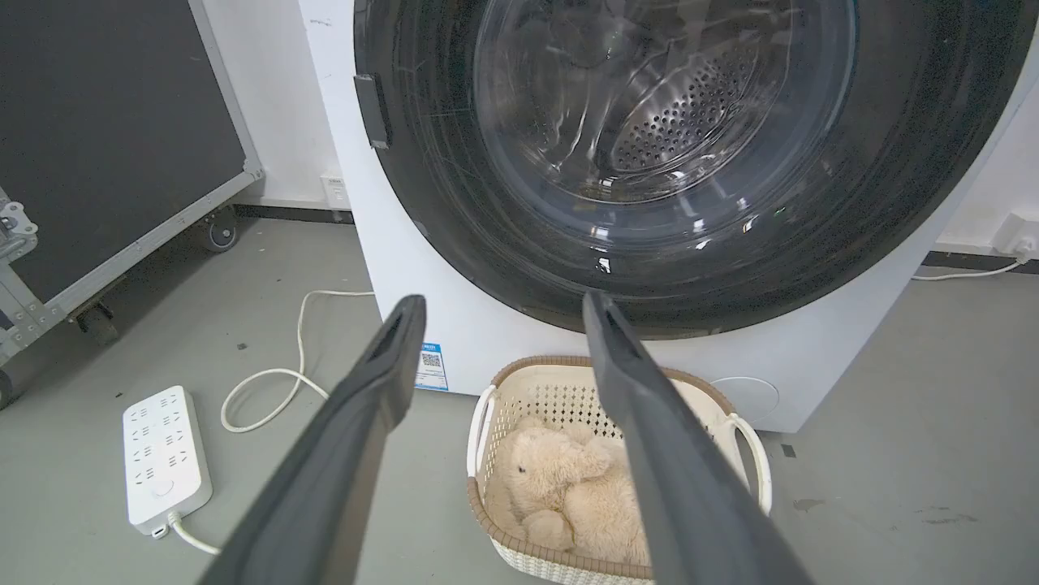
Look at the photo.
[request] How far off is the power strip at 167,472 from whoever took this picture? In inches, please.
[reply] Approximately 21.5 in.
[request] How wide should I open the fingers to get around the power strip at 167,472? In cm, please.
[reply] 11.1 cm wide.
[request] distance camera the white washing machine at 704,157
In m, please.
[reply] 0.392 m.
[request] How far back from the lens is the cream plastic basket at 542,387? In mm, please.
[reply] Looks like 545 mm.
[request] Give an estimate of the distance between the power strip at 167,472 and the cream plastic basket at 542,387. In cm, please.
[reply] Just about 55.1 cm.
